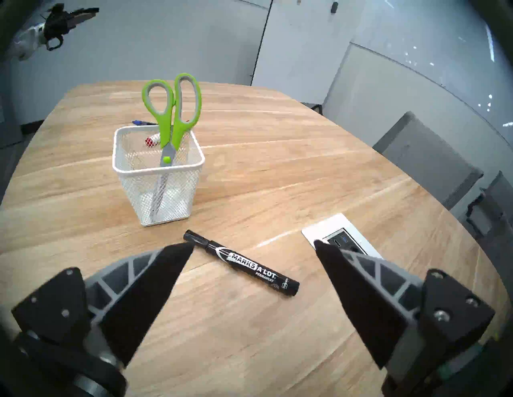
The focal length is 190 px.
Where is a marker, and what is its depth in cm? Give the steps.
Location: (242, 262)
Endpoints: (183, 235), (297, 291)
Apparent size = √((297 − 183)² + (291 − 235)²) = 127 px
True size ≈ 16.5 cm
Distance = focal length × true size ÷ apparent size = 190 × 16.5 ÷ 127 = 24.7 cm
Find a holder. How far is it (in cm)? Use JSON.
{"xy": [158, 176], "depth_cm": 20.0}
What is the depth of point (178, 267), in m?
0.096
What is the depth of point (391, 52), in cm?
181.8
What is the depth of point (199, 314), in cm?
20.3
